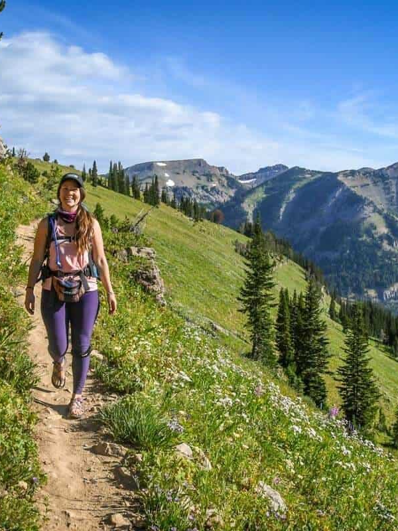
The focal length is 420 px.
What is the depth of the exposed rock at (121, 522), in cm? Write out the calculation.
Edges: (108, 523), (132, 523)
Real size ≈ 23.9 cm
Size in pixels = 132 - 108 = 24 px
Distance from the camera = focal length · real size / size in pixels = 420 · 23.9 / 24 = 418.2 cm
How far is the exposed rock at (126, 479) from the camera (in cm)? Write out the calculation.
Edges: (117, 466), (135, 489)
Real size ≈ 34.3 cm
Size in pixels = √((135 - 117)² + (489 - 466)²) = 29 px
Distance from the camera = focal length · real size / size in pixels = 420 · 34.3 / 29 = 496.8 cm
